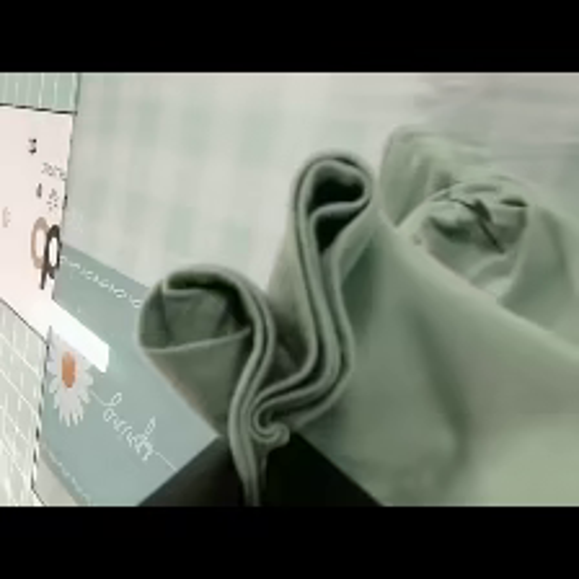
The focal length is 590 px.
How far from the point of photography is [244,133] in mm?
428

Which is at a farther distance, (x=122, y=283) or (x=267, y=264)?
(x=122, y=283)

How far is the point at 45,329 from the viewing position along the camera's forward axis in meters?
0.748

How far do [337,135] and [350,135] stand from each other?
0.036ft

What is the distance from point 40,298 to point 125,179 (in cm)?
26.1

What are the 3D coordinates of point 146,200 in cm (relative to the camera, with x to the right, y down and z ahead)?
(-9.6, -11.1, 54.0)

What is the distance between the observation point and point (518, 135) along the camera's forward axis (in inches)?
10.69

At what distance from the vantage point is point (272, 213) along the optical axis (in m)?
0.404

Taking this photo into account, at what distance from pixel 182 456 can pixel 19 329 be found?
1.396 feet

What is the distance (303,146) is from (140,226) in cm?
21.9

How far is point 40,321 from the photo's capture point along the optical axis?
2.491 feet

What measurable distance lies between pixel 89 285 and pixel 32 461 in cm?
29.9

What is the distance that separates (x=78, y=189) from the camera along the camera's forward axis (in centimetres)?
65.5

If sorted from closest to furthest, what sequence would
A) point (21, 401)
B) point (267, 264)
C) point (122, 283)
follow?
point (267, 264), point (122, 283), point (21, 401)

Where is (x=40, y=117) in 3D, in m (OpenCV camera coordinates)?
(-0.263, -0.254, 0.739)

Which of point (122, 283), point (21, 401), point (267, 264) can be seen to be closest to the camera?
point (267, 264)

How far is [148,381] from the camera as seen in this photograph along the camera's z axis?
1.787ft

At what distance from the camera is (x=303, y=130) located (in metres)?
0.379

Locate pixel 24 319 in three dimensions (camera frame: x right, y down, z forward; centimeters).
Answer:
(-30.9, -0.3, 80.8)

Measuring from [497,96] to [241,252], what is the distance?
204 millimetres

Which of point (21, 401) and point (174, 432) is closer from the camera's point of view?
point (174, 432)

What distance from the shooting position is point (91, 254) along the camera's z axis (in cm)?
63.4
